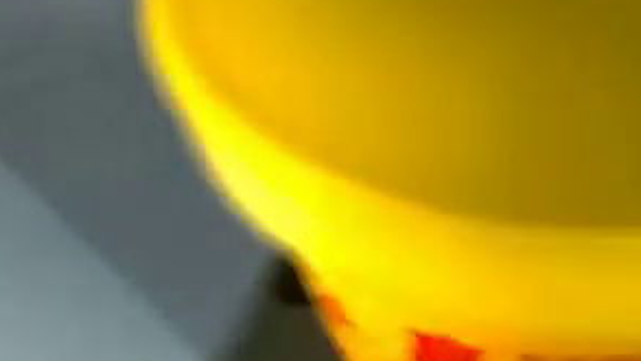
From the viewpoint of this photo, the spot at pixel [27, 31] is 357mm away.
From the spot at pixel [3, 353] to the spot at pixel [86, 296] it is 31mm.
The spot at pixel [3, 353] has a depth from the camera of 278mm.
The real-world distance between the spot at pixel [29, 198] and the spot at pixel [152, 86] is approximately 65mm.
